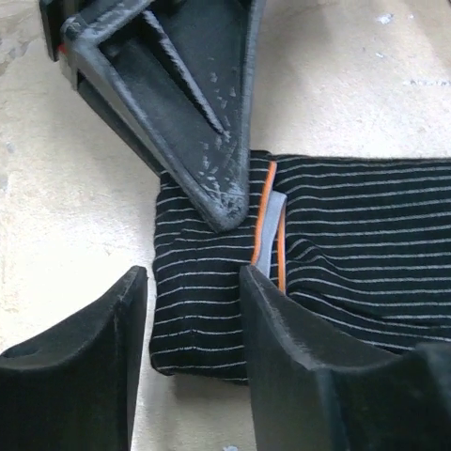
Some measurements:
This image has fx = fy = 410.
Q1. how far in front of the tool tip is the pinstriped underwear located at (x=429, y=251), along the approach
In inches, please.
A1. Something like 0.4 inches.

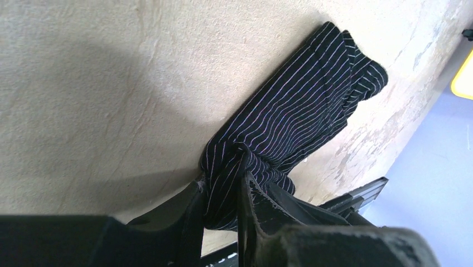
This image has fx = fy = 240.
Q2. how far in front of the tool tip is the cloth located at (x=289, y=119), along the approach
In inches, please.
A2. Something like 1.6 inches.

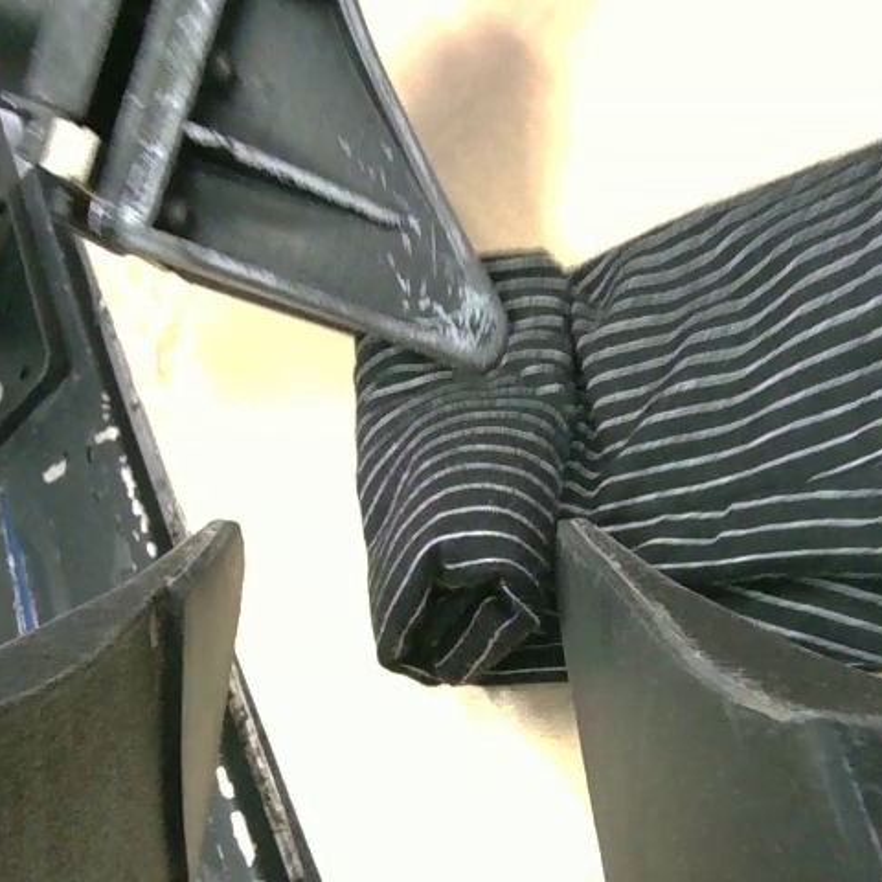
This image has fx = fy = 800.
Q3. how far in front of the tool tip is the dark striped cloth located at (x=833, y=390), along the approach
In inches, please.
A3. Something like 0.8 inches.

